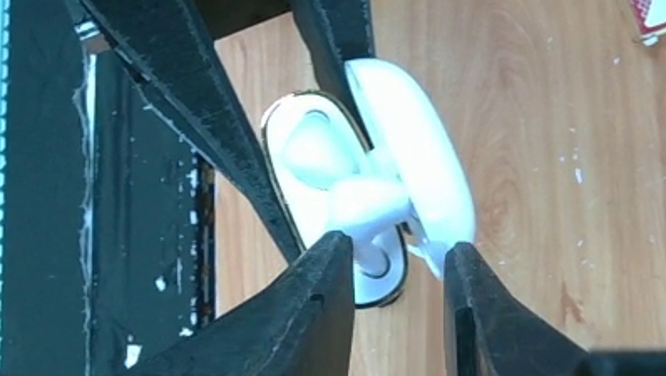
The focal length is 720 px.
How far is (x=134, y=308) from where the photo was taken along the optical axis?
0.437 m

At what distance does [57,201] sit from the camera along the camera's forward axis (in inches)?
17.61

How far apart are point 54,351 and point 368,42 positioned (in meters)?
0.345

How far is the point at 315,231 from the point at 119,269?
0.302 m

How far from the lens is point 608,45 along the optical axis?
1.303 feet

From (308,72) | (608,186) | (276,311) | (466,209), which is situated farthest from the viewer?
(308,72)

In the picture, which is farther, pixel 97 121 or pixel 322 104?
pixel 97 121

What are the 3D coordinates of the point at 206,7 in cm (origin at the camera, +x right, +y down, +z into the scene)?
(-3.0, -4.4, 18.0)

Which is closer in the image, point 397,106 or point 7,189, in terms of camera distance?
point 397,106

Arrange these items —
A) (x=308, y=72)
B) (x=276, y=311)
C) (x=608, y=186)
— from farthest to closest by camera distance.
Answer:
(x=308, y=72)
(x=608, y=186)
(x=276, y=311)

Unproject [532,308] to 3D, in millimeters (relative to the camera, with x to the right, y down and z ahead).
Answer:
(113, 68, 396)

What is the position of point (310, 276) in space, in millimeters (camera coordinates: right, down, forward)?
(-3, 15, 122)

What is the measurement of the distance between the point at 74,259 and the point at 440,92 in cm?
23.6

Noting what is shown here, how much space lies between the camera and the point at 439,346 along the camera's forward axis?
404 mm

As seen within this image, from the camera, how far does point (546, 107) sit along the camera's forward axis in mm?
402

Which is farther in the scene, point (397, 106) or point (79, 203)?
point (79, 203)

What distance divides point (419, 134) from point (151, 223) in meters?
0.314

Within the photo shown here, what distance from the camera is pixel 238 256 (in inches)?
16.87

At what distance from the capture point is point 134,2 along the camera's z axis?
0.152 metres

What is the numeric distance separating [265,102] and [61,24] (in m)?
0.135

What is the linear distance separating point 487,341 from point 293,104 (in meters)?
0.093

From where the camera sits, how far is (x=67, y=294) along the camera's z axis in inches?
17.43

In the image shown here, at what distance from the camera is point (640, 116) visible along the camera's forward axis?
39.1 cm
